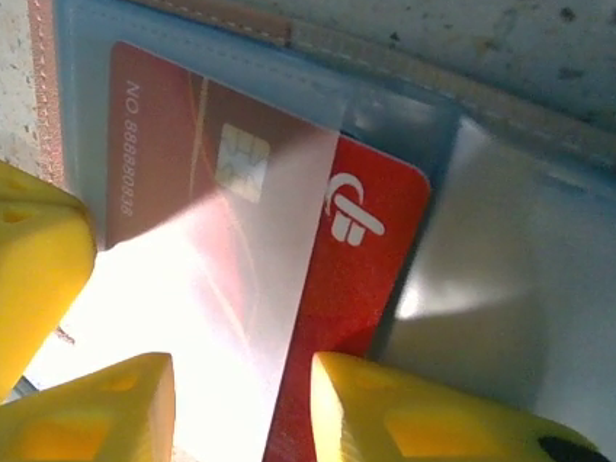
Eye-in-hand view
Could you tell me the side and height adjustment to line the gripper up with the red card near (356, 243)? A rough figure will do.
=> Right 2cm; up 3cm
